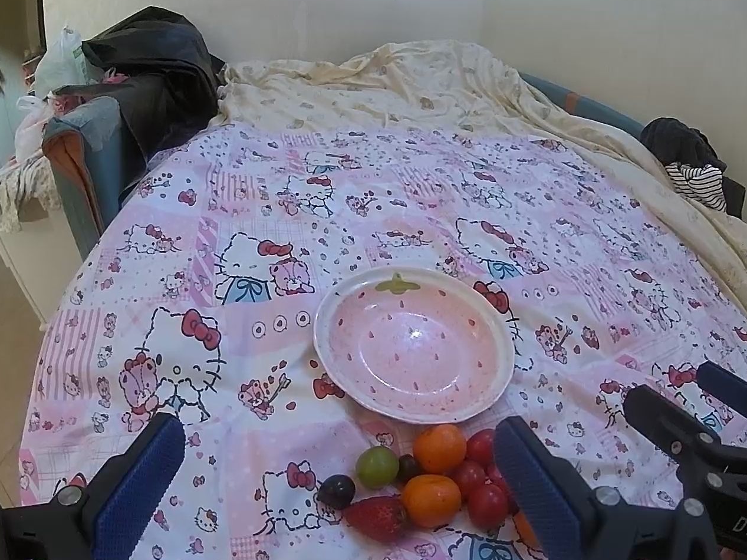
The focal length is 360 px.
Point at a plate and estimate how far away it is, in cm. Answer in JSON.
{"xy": [412, 343], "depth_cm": 36.7}
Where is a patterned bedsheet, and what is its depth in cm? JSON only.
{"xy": [186, 314], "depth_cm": 33.7}
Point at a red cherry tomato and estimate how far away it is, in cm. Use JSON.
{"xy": [487, 506], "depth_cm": 21.3}
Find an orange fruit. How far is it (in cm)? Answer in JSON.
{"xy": [431, 500], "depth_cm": 22.1}
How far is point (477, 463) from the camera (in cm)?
25.7
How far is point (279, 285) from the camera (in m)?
0.386
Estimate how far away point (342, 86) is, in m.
1.162
